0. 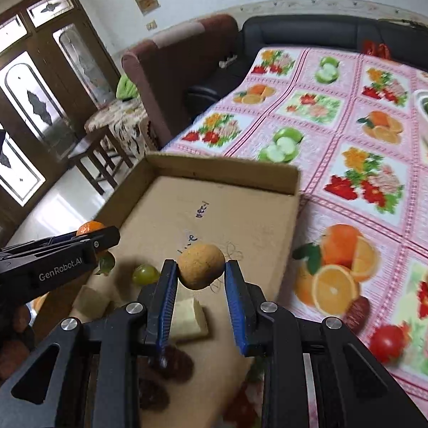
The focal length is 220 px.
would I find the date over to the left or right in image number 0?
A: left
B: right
B
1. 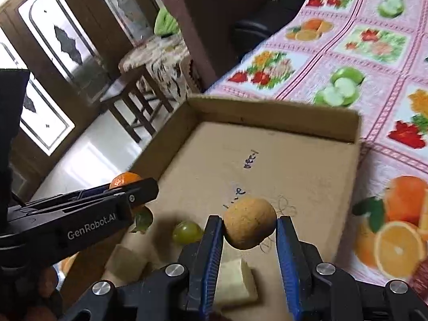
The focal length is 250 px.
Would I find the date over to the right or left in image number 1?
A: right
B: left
A
